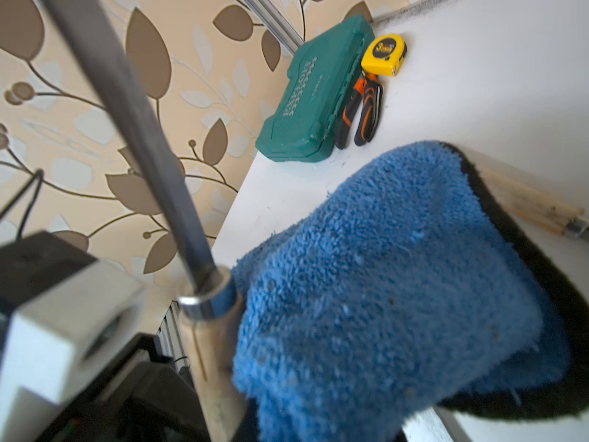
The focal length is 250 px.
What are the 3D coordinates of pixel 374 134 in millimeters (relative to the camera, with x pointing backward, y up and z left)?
(-361, 119, -119)

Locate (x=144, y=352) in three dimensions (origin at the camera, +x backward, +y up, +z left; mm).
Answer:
(-160, -77, 95)

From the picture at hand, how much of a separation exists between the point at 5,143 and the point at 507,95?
0.769m

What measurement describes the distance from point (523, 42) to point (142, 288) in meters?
0.399

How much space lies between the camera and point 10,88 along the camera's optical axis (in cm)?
43.9

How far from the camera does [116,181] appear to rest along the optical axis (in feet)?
1.814

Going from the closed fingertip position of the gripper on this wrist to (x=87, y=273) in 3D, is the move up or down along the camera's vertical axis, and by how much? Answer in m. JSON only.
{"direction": "up", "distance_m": 0.030}

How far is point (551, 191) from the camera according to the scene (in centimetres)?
19.9

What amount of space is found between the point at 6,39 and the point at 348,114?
589 mm

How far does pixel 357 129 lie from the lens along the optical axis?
0.357 meters

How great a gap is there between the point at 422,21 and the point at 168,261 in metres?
0.714

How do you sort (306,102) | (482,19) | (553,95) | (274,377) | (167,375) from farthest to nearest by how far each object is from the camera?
(306,102)
(482,19)
(553,95)
(167,375)
(274,377)

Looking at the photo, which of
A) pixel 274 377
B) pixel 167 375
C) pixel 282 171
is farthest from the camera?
pixel 282 171

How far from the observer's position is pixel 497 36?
0.280 m

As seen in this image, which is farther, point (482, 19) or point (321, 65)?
point (321, 65)

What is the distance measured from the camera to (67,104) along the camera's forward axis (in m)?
0.481

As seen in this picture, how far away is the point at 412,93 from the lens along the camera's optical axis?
1.113 feet

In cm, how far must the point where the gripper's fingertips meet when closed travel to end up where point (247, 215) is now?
46.8

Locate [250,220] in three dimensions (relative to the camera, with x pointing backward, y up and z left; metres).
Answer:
(-0.531, 0.001, 0.093)

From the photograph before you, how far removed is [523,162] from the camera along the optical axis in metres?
0.218

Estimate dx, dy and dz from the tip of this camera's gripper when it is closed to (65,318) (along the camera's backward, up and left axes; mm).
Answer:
(17, 21, 74)

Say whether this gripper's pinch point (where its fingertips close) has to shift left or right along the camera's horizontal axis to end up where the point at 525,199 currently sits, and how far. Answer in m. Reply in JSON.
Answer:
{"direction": "right", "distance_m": 0.185}

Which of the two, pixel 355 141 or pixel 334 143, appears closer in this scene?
pixel 355 141

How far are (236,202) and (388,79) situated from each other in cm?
40.5

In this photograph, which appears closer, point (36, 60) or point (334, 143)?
point (334, 143)

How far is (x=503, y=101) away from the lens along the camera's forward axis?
25.0 centimetres

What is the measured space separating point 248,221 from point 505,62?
45.6 centimetres
